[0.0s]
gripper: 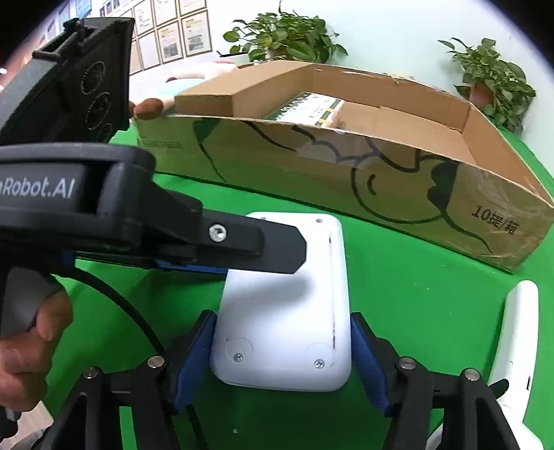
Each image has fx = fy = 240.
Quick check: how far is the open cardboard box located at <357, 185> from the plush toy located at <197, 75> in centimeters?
20.9

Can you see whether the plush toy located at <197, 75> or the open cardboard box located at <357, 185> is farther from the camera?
plush toy

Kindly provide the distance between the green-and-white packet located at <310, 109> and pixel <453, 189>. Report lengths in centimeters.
17.4

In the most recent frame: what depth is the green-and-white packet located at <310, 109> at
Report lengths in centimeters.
23.8

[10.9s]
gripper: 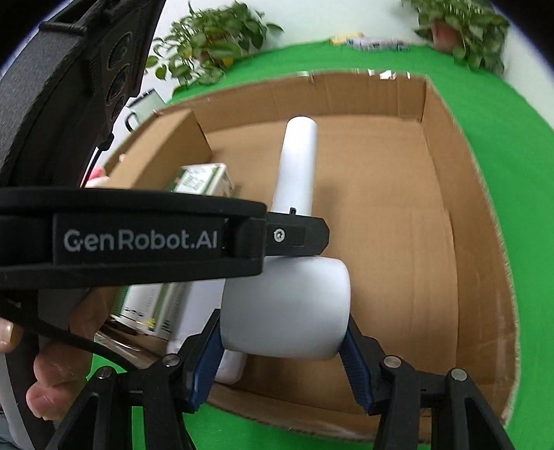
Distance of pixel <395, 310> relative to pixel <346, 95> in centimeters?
26.1

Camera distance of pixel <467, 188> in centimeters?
13.3

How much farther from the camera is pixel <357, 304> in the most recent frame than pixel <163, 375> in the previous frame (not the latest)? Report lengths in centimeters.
9.1

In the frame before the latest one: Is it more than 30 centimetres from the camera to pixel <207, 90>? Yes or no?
no

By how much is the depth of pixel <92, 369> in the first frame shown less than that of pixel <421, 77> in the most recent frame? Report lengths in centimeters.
14.9

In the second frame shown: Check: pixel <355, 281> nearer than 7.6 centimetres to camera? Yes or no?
no

